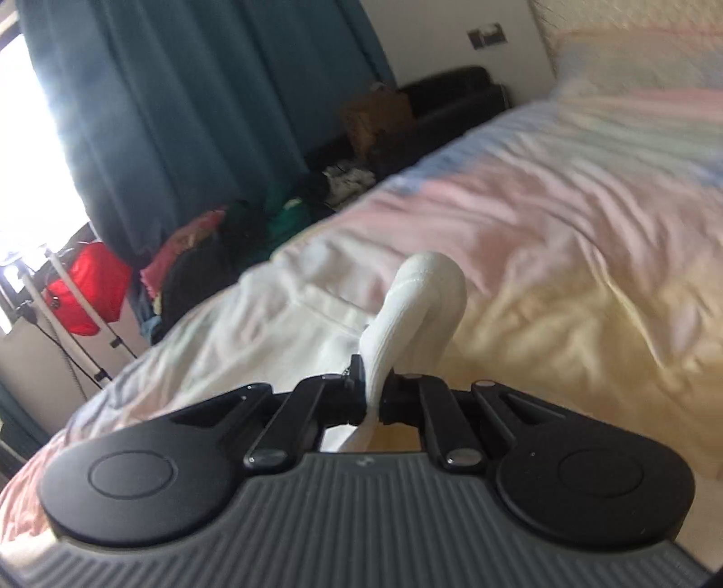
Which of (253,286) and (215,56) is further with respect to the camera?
(215,56)

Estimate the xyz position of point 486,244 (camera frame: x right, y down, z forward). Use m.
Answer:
(0.111, -0.036, 0.303)

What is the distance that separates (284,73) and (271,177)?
0.49m

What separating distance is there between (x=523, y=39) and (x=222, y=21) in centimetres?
122.8

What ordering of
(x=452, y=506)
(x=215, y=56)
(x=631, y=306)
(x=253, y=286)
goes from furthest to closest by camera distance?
(x=215, y=56)
(x=253, y=286)
(x=631, y=306)
(x=452, y=506)

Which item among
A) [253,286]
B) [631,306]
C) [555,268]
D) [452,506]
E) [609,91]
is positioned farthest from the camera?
[609,91]

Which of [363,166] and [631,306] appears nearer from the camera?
[631,306]

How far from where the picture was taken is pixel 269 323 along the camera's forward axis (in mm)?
346

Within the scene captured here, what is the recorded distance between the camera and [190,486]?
0.04m

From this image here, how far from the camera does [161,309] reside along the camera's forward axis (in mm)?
865

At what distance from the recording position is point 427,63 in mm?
1302

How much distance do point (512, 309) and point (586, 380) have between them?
0.284ft

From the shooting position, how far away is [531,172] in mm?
393

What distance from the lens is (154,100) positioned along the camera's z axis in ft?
3.32

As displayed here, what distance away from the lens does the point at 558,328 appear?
21.2 centimetres

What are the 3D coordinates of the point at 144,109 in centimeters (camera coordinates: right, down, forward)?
(-90.6, -69.7, 100.2)

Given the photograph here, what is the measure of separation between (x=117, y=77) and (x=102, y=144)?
0.29 metres

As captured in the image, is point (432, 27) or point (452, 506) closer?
point (452, 506)

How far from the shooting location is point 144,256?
1106 millimetres

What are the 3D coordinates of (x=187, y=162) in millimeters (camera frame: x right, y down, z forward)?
(-741, -487, 1171)

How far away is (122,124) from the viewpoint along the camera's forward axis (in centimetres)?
96.4

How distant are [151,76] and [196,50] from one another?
21.9 centimetres

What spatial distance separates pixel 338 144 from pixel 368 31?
0.64m
